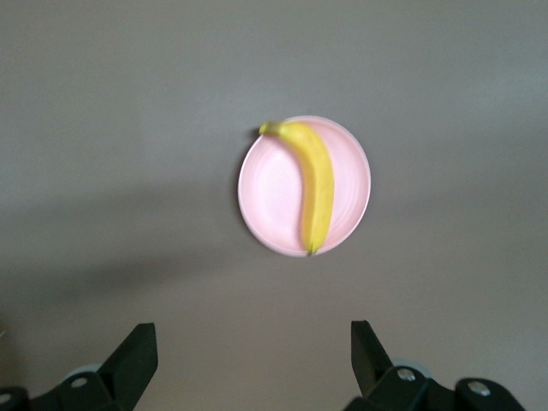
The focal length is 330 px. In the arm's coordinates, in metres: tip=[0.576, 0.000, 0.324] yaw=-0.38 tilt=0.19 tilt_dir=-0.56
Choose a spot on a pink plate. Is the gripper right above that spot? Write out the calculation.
Pink plate: at (271, 181)
Spot straight below the gripper: (225, 216)
Gap right in the picture ≈ 0.067 m
Gap up in the picture ≈ 0.048 m
Picture right, in the arm's axes = (cos(yaw), sin(yaw)) = (cos(-0.38), sin(-0.38)) = (0.929, -0.371)
Picture up, in the arm's axes = (-sin(yaw), cos(yaw)) = (0.371, 0.929)
Move = gap right * picture right + gap up * picture up = 0.067 * (0.929, -0.371) + 0.048 * (0.371, 0.929) = (0.080, 0.020) m
Goal = tip + move = (0.576, 0.000) + (0.080, 0.020) = (0.656, 0.020) m
Distance to move = sqrt(0.080^2 + 0.020^2) = 0.082 m
Lined up (within 0.02 m)? 0.082 >= 0.02, so no
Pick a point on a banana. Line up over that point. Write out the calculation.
Banana: at (305, 143)
Spot straight below the gripper: (225, 216)
Gap right in the picture ≈ 0.107 m
Gap up in the picture ≈ 0.101 m
Picture right, in the arm's axes = (cos(yaw), sin(yaw)) = (cos(-0.38), sin(-0.38)) = (0.929, -0.371)
Picture up, in the arm's axes = (-sin(yaw), cos(yaw)) = (0.371, 0.929)
Move = gap right * picture right + gap up * picture up = 0.107 * (0.929, -0.371) + 0.101 * (0.371, 0.929) = (0.137, 0.054) m
Goal = tip + move = (0.576, 0.000) + (0.137, 0.054) = (0.713, 0.054) m
Distance to move = sqrt(0.137^2 + 0.054^2) = 0.147 m
Lined up before moving (within 0.02 m)? 0.147 >= 0.02, so no
